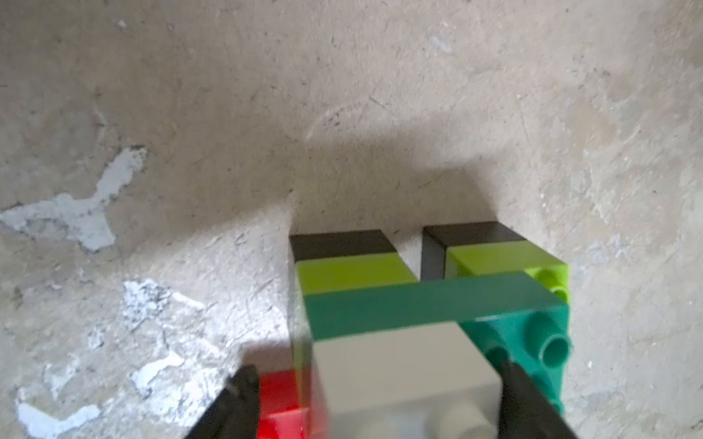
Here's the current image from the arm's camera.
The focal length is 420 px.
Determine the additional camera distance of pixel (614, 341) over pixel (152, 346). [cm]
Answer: 4.9 centimetres
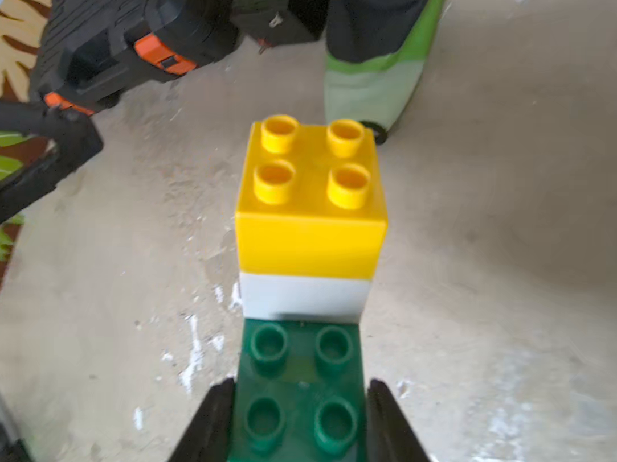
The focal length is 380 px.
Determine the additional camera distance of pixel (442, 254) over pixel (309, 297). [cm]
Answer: 12.9 centimetres
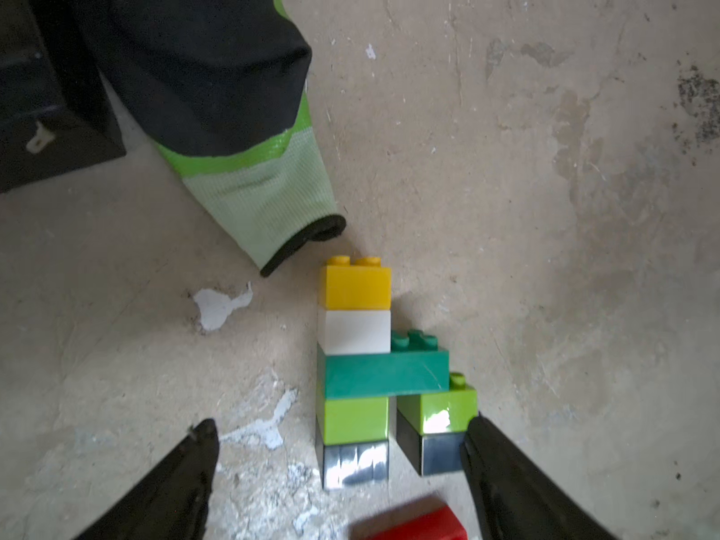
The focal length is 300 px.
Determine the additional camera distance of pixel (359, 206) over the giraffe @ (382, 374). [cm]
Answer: 3.2 centimetres
